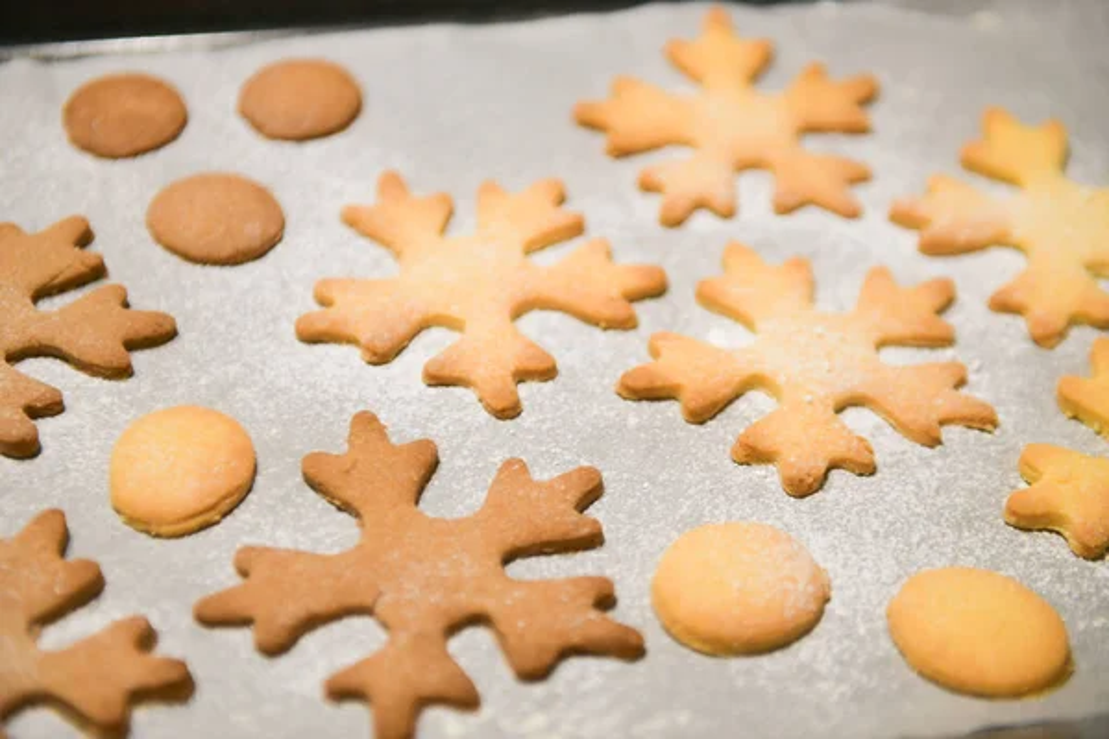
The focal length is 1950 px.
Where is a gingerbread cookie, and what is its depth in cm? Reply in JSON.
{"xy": [814, 368], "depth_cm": 43.3}
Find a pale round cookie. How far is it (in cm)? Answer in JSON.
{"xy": [978, 632], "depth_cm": 38.9}
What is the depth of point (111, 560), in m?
0.397
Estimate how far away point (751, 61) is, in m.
0.507
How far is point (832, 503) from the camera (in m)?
0.416
